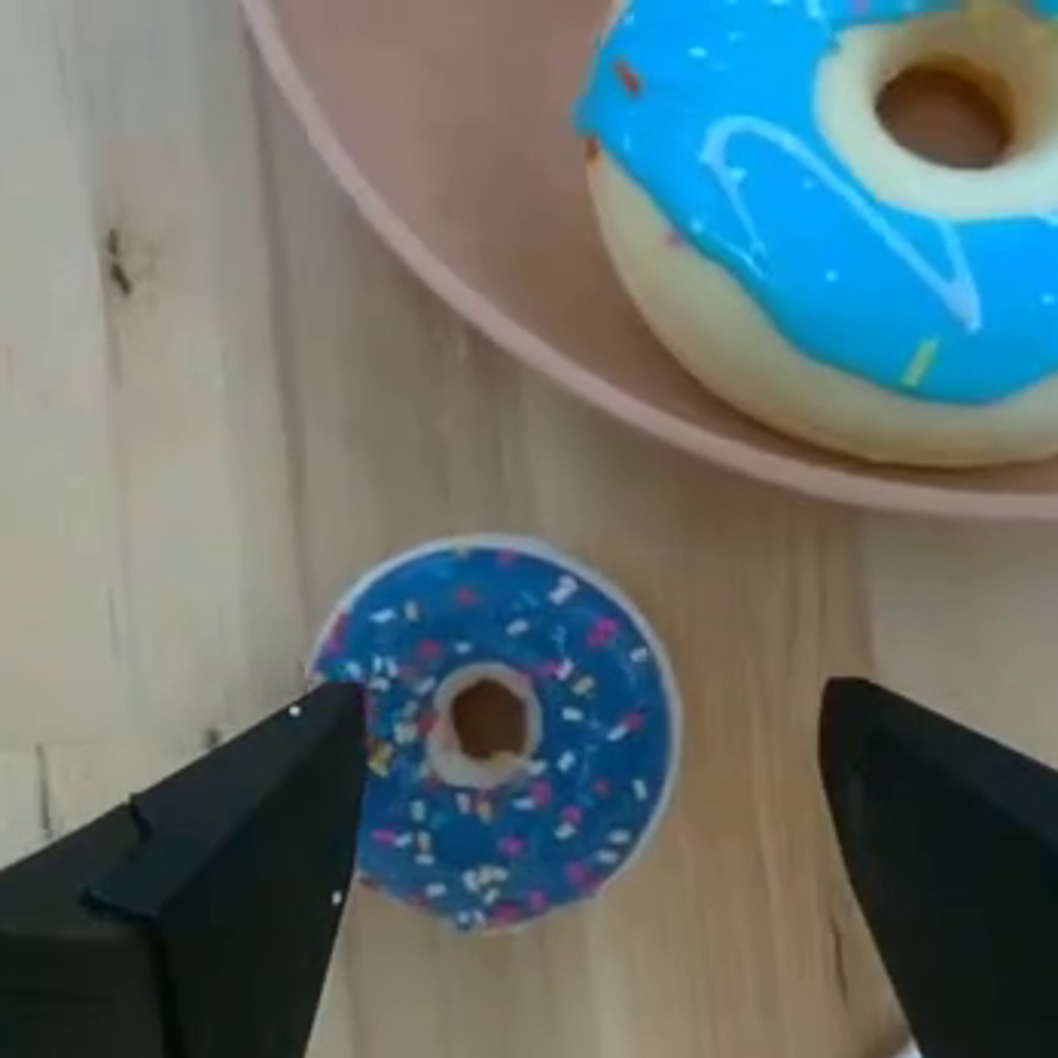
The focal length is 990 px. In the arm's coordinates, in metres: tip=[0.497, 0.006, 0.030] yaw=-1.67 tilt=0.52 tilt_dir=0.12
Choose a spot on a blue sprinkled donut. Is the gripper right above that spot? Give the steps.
Blue sprinkled donut: at (498, 833)
Where the gripper would land: (603, 732)
Offset right in the image ≈ -0.013 m
Offset up in the image ≈ -0.012 m
Image right, in the arm's axes = (cos(yaw), sin(yaw)) = (cos(-1.67), sin(-1.67)) = (-0.099, -0.995)
Image up, in the arm's axes = (-sin(yaw), cos(yaw)) = (0.995, -0.099)
Move = offset right × image right + offset up × image up = -0.013 × (-0.099, -0.995) + (-0.012) × (0.995, -0.099) = (-0.011, 0.014) m
Goal = tip + move = (0.497, 0.006) + (-0.011, 0.014) = (0.486, 0.020) m
Distance to move = √((-0.011)² + 0.014²) = 0.018 m
Lined up (within 0.02 m)? 0.018 < 0.02, so yes
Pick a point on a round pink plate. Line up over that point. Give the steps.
Round pink plate: at (431, 86)
Where the gripper would land: (603, 732)
Offset right in the image ≈ -0.021 m
Offset up in the image ≈ 0.083 m
Image right, in the arm's axes = (cos(yaw), sin(yaw)) = (cos(-1.67), sin(-1.67)) = (-0.099, -0.995)
Image up, in the arm's axes = (-sin(yaw), cos(yaw)) = (0.995, -0.099)
Move = offset right × image right + offset up × image up = -0.021 × (-0.099, -0.995) + 0.083 × (0.995, -0.099) = (0.085, 0.013) m
Goal = tip + move = (0.497, 0.006) + (0.085, 0.013) = (0.582, 0.019) m
Distance to move = √(0.085² + 0.013²) = 0.086 m
Lined up to begin with (within 0.02 m)? 0.086 ≥ 0.02, so no
